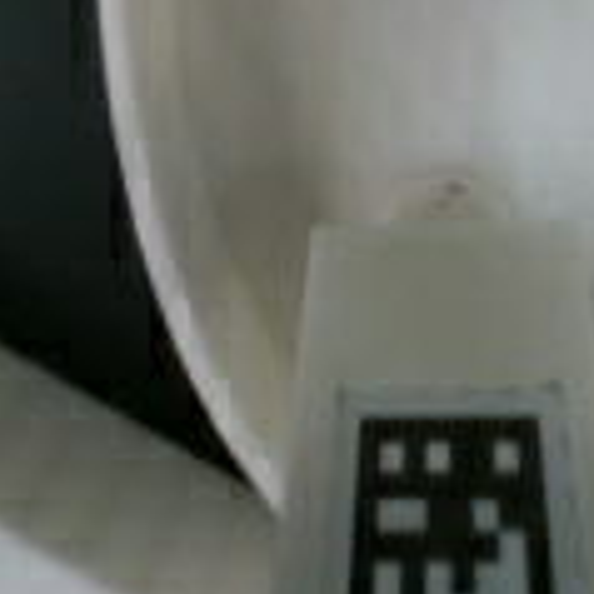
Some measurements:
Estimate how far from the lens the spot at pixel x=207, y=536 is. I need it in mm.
144
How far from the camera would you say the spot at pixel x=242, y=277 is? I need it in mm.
133
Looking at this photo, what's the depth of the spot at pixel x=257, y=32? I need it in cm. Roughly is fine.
13
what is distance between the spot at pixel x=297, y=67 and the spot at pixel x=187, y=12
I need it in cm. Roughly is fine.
2
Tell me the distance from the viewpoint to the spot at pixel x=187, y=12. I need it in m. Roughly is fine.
0.13
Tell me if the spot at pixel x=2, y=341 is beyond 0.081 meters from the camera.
Yes
